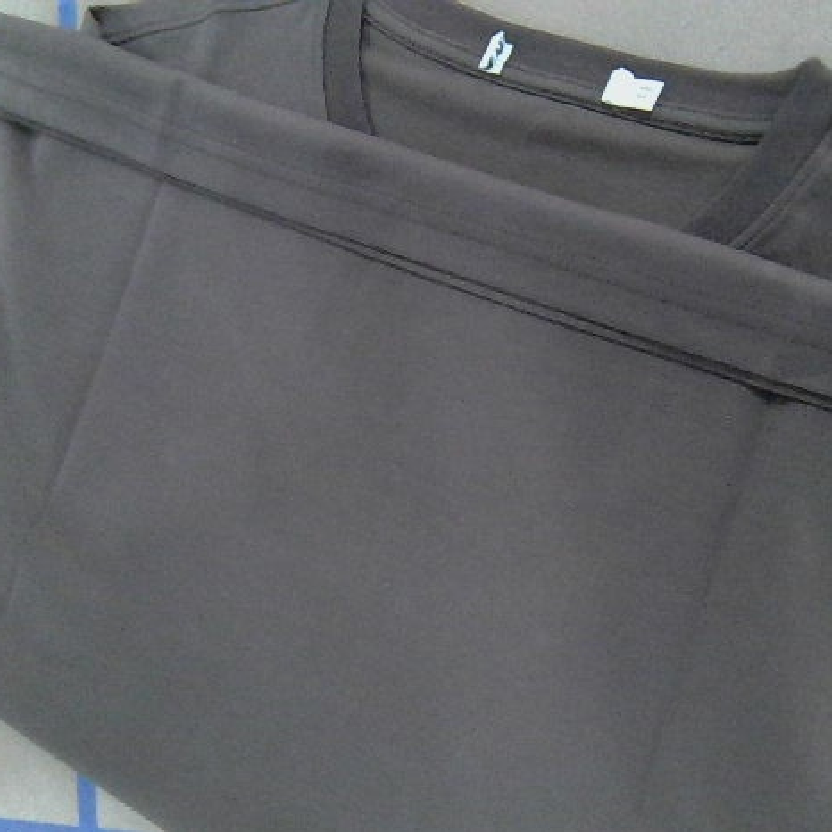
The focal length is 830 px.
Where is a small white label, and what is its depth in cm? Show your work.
Pixel: (627, 90)
Edges: (608, 83), (655, 98)
Apparent size = √((655 − 608)² + (98 − 83)²) = 49 px
Actual size ≈ 1.8 cm
Depth = focal length × actual size / apparent size = 830 × 1.8 / 49 = 30.5 cm
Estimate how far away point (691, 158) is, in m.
0.29
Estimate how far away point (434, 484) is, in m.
0.31
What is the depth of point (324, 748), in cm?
31.8
